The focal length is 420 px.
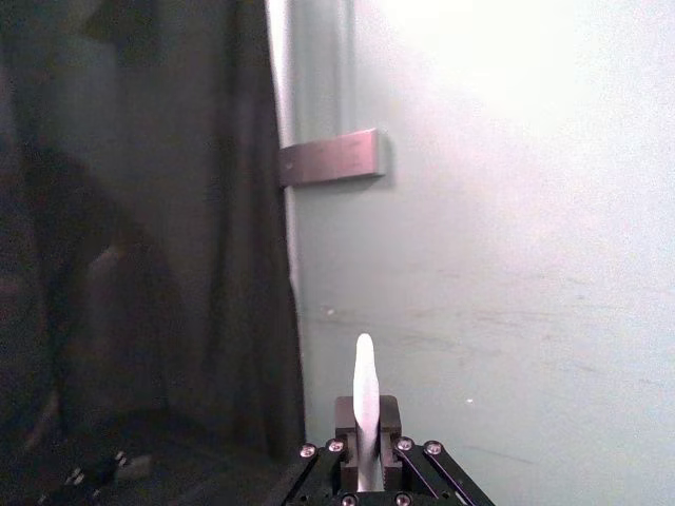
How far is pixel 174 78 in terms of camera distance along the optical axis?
0.86 metres

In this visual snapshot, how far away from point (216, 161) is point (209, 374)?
0.48 metres

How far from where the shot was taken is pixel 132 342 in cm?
85.5

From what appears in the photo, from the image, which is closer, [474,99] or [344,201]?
[474,99]

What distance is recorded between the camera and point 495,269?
29.08 inches

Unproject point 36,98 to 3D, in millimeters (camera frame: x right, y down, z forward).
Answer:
(-524, -272, 718)

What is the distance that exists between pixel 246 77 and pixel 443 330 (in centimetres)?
70.0

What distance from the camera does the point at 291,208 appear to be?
1.01m

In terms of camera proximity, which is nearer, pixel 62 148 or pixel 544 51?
pixel 544 51

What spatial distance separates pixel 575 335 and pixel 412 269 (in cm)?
30.4

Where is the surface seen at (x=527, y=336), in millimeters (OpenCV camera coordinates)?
(330, 143, 714)

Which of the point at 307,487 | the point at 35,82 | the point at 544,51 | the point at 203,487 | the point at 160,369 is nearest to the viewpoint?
the point at 307,487

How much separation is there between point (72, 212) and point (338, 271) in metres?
0.54

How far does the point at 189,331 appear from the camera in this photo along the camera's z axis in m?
0.91

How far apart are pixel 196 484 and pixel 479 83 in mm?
797

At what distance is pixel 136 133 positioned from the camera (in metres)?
0.83

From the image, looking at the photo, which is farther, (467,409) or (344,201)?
(344,201)

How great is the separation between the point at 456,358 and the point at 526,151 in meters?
0.40

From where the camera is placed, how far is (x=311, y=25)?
3.014 ft

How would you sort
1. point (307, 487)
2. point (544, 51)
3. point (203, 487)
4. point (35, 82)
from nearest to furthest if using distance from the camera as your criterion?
point (307, 487)
point (203, 487)
point (544, 51)
point (35, 82)

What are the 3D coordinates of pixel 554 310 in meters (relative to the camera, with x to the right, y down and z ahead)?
(0.362, 0.094, 0.687)

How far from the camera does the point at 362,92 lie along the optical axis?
86.5 cm

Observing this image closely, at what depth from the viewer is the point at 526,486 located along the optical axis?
73.0cm
